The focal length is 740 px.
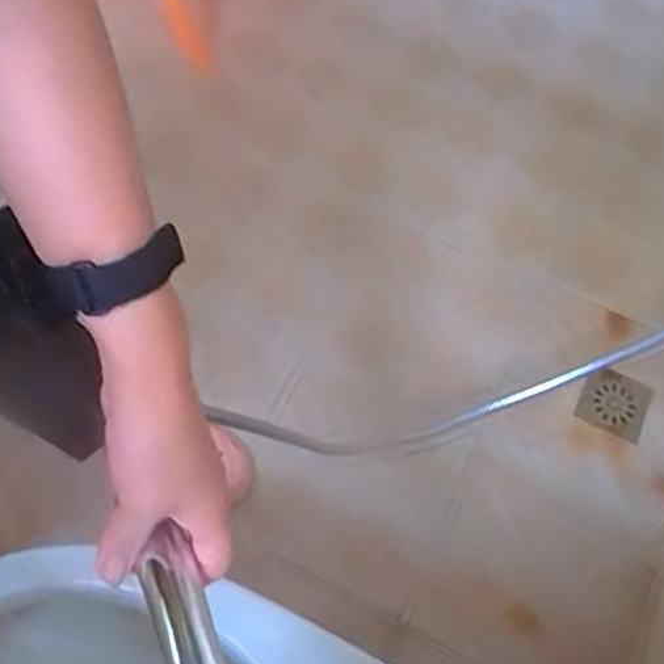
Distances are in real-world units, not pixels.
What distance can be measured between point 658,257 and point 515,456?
0.433m

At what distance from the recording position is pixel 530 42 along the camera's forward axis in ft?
5.190

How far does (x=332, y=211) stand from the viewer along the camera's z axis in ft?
4.295

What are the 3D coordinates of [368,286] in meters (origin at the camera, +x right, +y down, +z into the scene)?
(0.061, -0.077, 1.250)

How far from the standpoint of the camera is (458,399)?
1.144 metres

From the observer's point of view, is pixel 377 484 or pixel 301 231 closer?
pixel 377 484

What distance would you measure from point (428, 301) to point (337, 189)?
0.270m

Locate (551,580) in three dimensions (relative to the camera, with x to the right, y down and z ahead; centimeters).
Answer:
(31.5, 35.7, 105.6)

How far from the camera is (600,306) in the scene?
1.234 metres

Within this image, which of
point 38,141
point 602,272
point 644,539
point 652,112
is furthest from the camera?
point 652,112

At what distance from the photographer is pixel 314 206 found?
1.314 meters

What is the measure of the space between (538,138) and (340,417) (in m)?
0.705

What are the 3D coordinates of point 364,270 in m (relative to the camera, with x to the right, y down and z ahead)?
(0.055, -0.104, 1.261)

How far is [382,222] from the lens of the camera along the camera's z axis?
130.9 cm

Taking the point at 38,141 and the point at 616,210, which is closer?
the point at 38,141

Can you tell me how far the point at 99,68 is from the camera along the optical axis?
1.093 ft

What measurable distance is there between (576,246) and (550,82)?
17.76 inches

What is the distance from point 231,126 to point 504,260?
21.88 inches

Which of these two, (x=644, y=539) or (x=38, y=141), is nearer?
(x=38, y=141)

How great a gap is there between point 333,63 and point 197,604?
50.91 inches

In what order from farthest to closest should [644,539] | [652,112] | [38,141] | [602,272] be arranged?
[652,112], [602,272], [644,539], [38,141]

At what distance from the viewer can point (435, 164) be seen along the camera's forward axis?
1.387 metres

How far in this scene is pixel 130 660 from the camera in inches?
30.27
